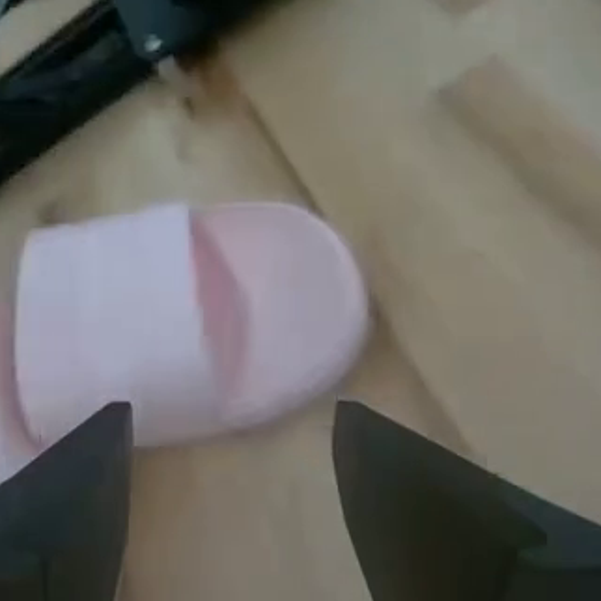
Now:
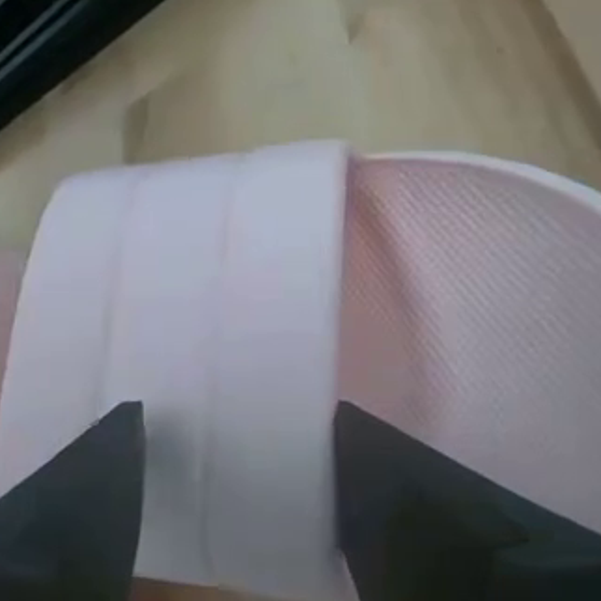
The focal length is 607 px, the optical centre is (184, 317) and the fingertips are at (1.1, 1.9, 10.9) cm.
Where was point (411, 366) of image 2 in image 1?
[236, 316]
